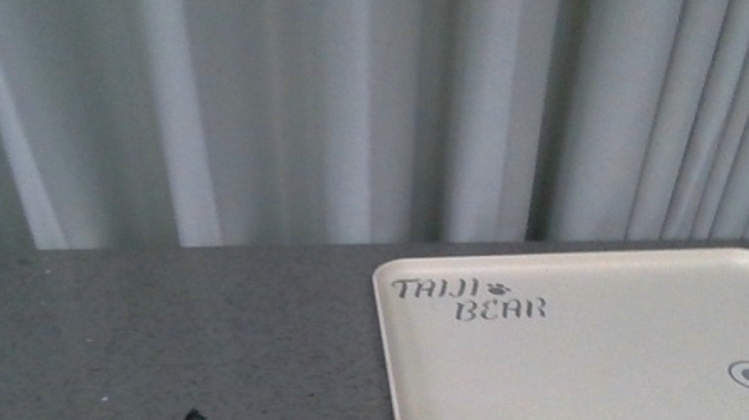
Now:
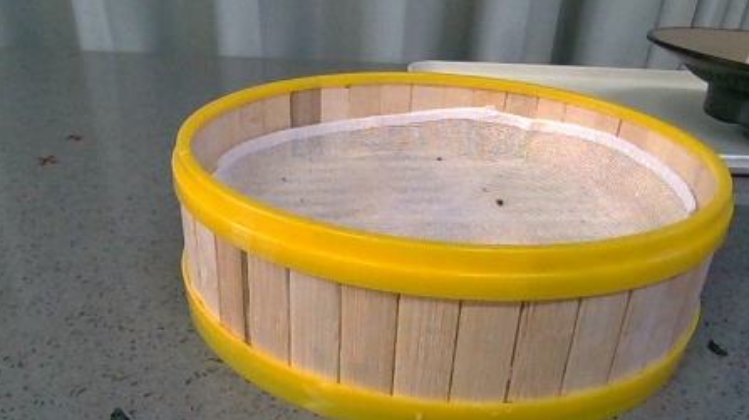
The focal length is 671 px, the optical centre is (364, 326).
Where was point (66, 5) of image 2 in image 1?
[16, 207]
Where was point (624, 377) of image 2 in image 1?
out of view
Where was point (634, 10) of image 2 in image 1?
[607, 188]
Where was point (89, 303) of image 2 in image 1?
out of view
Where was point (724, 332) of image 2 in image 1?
out of view
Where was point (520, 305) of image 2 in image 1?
out of view
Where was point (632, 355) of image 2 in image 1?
out of view
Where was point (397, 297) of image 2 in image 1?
out of view
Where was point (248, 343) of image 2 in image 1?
out of view
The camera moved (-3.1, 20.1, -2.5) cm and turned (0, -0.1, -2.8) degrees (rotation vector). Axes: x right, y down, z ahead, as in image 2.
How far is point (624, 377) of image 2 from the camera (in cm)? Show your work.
In image 1: out of view, so can't triangulate
Depth by eye ≈ 21.7 cm
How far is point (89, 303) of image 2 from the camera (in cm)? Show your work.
In image 1: out of view, so can't triangulate
Depth by eye ≈ 27.1 cm
